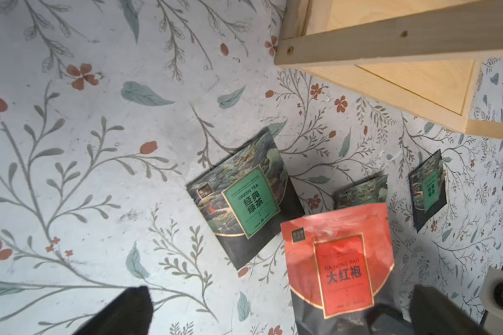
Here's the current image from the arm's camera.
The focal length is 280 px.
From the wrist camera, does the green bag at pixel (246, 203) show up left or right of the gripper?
Left.

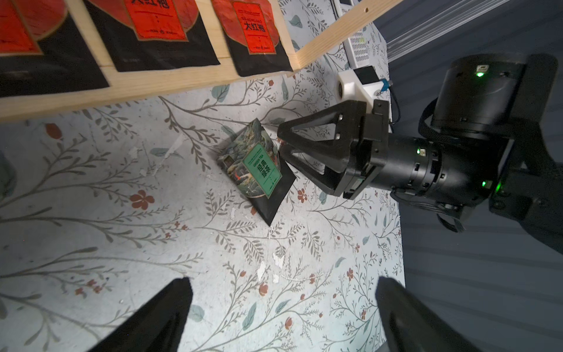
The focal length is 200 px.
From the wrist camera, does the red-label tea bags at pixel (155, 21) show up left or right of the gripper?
Left.

